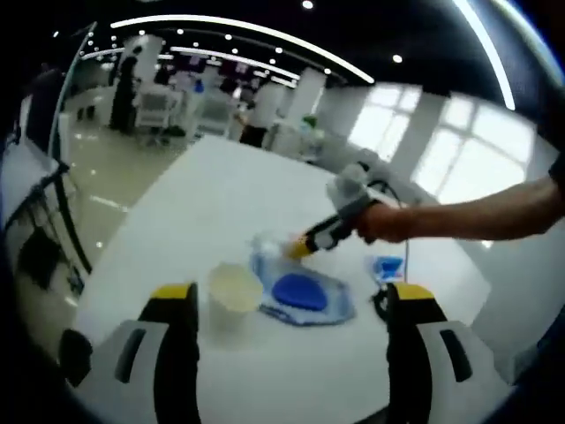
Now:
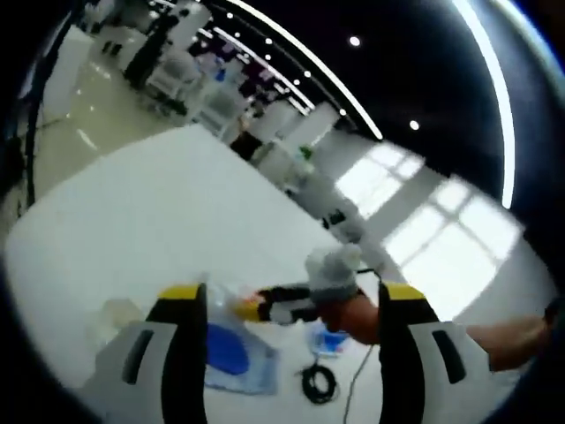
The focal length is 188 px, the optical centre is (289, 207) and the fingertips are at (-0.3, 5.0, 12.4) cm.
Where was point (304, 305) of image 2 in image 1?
[337, 224]
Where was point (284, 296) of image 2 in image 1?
[323, 227]
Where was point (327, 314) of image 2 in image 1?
[358, 226]
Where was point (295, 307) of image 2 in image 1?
[331, 229]
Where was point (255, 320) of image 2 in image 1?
[307, 254]
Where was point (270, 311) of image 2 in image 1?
[315, 240]
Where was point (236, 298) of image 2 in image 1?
[287, 244]
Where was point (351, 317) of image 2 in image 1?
[376, 221]
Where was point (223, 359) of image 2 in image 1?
[305, 298]
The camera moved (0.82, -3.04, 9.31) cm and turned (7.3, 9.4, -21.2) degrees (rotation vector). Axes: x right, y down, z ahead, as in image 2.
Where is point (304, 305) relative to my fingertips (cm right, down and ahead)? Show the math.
In image 1: (337, 224)
Lens distortion: too large to triangulate
Depth by eye ≈ 23.5 cm
Right of the camera ≈ 2.0 cm
Down from the camera ≈ 13.6 cm
From the fingertips = (right, down, depth) - fingertips = (2.0, 13.6, 23.5) - (-0.3, 5.0, 12.4) = (2.3, 8.6, 11.1) cm
Between the fingers? no
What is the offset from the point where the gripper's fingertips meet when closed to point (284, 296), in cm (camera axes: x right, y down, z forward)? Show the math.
In image 1: (323, 227)
Lens distortion: too large to triangulate
Depth by eye ≈ 30.1 cm
Right of the camera ≈ -0.9 cm
Down from the camera ≈ 15.5 cm
From the fingertips = (right, down, depth) - fingertips = (-0.9, 15.5, 30.1) - (-0.3, 5.0, 12.4) = (-0.6, 10.5, 17.7) cm
Between the fingers? no
